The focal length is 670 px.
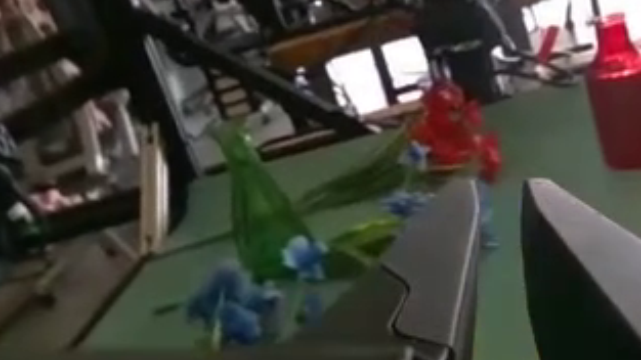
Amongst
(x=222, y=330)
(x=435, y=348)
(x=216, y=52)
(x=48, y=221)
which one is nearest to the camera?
(x=435, y=348)

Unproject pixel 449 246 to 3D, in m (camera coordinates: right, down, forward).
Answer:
(0.015, 0.008, 0.079)

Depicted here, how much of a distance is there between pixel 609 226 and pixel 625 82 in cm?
46.9

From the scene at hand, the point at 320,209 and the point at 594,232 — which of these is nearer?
the point at 594,232

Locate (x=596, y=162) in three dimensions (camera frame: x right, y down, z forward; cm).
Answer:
(24.0, -1.3, 54.9)

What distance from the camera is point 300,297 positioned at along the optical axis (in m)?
0.49

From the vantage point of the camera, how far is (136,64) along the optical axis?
785mm

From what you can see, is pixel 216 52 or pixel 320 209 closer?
pixel 320 209

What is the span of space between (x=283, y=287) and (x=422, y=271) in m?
0.47

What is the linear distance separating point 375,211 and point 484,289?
0.645 feet

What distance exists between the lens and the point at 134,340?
1.864ft

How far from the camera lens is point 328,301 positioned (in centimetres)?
50.7

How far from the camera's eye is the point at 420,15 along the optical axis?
0.71 metres

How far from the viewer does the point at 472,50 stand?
2.388ft

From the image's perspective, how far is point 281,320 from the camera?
0.47 m

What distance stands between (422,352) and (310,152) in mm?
780

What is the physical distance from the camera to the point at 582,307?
0.07 m

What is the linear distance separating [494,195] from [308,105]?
28.6cm

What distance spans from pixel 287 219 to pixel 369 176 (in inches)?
5.10

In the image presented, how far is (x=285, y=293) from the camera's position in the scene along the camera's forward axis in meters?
0.50

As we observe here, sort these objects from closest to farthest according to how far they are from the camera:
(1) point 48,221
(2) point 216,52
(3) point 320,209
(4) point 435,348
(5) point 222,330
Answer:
1. (4) point 435,348
2. (5) point 222,330
3. (3) point 320,209
4. (2) point 216,52
5. (1) point 48,221

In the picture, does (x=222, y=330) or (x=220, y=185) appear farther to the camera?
(x=220, y=185)

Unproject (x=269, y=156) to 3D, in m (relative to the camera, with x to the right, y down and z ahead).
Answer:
(-0.061, -0.032, 0.866)
